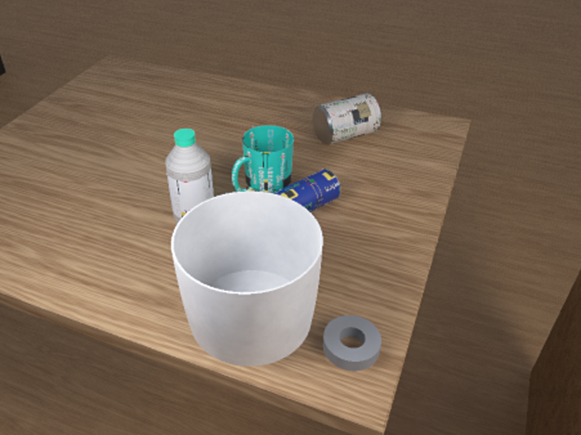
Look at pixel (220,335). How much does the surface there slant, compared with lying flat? 86°
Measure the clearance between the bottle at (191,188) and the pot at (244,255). 110 mm
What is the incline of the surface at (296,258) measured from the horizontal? 86°
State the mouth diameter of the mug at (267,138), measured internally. 77 mm
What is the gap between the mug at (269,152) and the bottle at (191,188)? 31 mm
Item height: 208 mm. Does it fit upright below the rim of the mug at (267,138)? Nope
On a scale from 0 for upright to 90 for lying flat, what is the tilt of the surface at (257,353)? 5°
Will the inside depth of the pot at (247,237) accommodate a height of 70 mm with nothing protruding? Yep
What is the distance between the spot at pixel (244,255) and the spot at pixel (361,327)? 190 mm
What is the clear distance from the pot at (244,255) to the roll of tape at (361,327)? 20 mm
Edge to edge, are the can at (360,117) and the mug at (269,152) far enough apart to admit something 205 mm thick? Nope
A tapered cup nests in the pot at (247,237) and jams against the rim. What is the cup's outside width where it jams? 171 mm
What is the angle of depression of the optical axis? 40°
